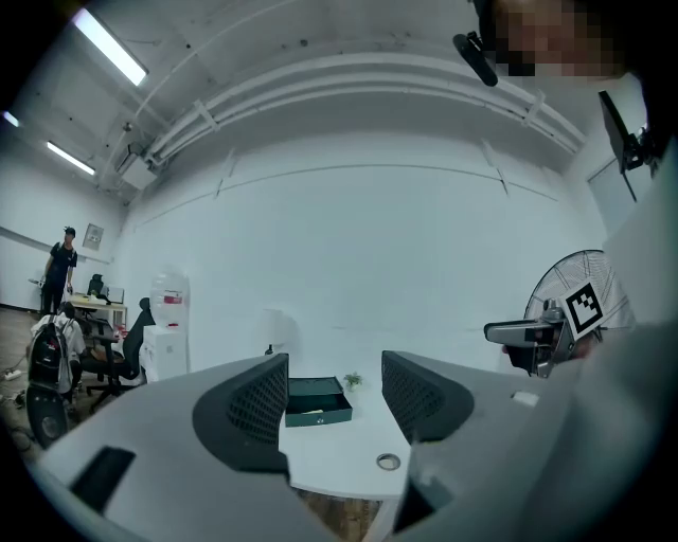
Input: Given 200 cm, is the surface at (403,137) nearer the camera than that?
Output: yep
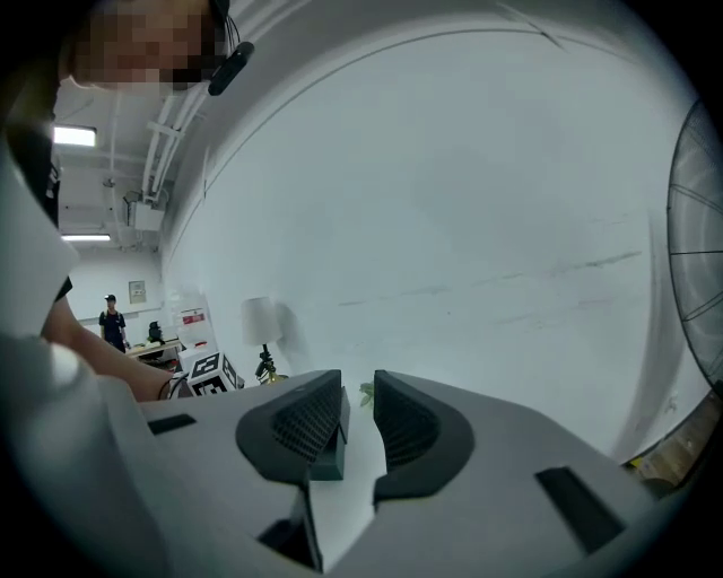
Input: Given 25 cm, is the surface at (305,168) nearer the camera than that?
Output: nope
